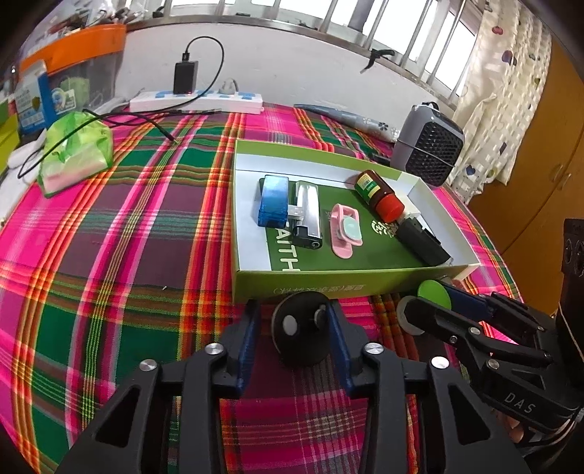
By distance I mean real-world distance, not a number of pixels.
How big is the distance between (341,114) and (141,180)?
428 mm

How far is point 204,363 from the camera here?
0.068m

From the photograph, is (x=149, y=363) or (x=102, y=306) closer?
(x=149, y=363)

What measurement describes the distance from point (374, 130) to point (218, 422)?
1.742 feet

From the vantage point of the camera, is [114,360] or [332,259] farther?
[332,259]

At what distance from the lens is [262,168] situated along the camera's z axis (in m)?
0.216

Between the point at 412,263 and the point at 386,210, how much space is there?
0.191ft

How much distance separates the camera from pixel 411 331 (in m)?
0.142

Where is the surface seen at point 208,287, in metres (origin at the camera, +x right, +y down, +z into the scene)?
(-0.050, 0.024, 0.129)

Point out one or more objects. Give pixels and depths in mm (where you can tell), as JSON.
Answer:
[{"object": "green box", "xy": [328, 284], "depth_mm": 127}, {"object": "red-capped bottle", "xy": [379, 194], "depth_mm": 208}, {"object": "pink clip", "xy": [341, 233], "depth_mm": 162}, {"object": "patterned curtain", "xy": [511, 91]}, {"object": "white power strip", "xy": [197, 102], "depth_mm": 306}, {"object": "black charger", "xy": [185, 76], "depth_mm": 277}]

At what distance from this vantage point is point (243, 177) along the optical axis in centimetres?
20.7

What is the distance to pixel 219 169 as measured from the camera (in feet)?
0.682

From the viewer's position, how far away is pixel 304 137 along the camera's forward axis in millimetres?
326

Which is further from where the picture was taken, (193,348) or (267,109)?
(267,109)

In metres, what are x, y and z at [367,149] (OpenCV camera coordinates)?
(0.140, -0.181, 0.368)

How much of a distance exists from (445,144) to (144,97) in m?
0.519

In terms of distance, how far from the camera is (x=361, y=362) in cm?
7.3

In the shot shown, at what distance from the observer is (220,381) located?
0.065 meters
